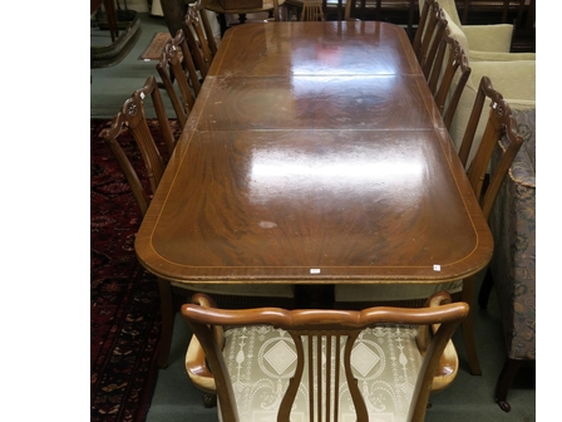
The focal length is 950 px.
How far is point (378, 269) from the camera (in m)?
2.519
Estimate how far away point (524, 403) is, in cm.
324.9
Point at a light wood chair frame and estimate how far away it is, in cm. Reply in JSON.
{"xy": [153, 175], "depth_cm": 306.9}
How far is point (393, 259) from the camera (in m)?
2.556
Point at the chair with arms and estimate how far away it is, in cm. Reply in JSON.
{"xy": [516, 258], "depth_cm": 298.8}
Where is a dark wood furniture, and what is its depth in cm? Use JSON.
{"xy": [314, 167], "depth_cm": 295.2}
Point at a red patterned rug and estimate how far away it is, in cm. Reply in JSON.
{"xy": [119, 312], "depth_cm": 365.7}
